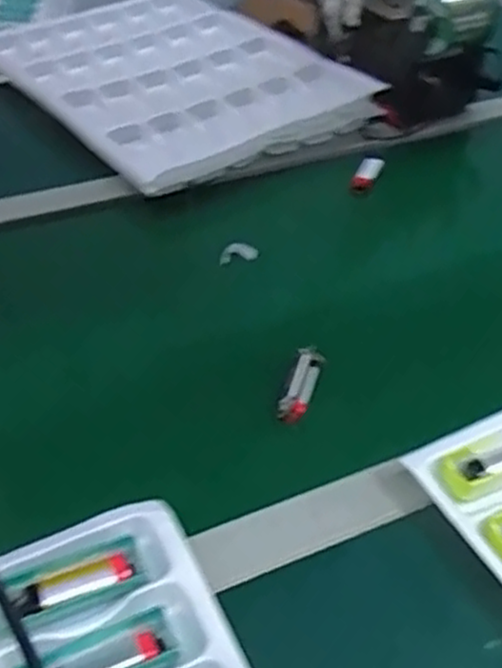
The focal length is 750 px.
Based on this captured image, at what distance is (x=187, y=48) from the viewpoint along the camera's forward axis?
0.985m

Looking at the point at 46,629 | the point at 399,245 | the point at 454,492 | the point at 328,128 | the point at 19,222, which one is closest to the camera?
the point at 46,629

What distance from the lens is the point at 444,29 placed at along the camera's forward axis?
0.792 metres

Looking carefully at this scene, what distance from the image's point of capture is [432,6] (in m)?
0.795

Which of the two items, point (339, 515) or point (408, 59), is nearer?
point (339, 515)

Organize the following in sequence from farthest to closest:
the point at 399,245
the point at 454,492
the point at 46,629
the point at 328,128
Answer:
the point at 399,245 > the point at 328,128 > the point at 454,492 > the point at 46,629

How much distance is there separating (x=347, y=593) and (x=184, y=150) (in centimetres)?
48.1

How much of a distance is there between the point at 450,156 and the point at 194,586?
67.6cm

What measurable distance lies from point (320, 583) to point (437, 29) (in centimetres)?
61.4

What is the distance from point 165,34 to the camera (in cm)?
101.5

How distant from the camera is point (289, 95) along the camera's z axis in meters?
0.866

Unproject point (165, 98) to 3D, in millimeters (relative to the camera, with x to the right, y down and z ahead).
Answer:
(-99, -274, 876)

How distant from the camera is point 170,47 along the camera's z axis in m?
0.984

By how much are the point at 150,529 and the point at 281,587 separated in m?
0.084

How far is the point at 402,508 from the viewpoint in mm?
472

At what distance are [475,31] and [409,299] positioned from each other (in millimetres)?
342

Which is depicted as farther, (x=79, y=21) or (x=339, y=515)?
(x=79, y=21)

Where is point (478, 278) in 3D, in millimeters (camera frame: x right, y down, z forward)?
(313, -76, 1021)

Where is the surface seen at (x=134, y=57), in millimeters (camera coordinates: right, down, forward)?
(-148, -352, 963)

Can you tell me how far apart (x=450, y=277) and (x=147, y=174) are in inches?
18.17

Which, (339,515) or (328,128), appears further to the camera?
(328,128)

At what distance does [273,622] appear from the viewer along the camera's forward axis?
41.7 centimetres

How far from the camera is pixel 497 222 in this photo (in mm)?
1006
